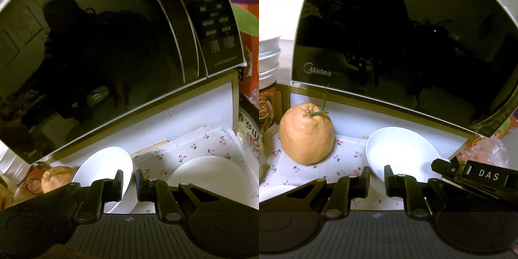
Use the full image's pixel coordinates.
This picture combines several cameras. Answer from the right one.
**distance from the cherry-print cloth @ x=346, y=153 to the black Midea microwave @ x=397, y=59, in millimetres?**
195 mm.

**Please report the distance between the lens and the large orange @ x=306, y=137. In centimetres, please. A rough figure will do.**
18 cm.

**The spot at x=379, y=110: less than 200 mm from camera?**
Nope.

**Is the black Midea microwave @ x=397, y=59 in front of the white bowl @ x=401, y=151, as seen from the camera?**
Yep.

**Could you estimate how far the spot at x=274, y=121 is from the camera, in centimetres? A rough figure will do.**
23 cm.

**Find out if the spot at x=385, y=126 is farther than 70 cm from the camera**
Nope.

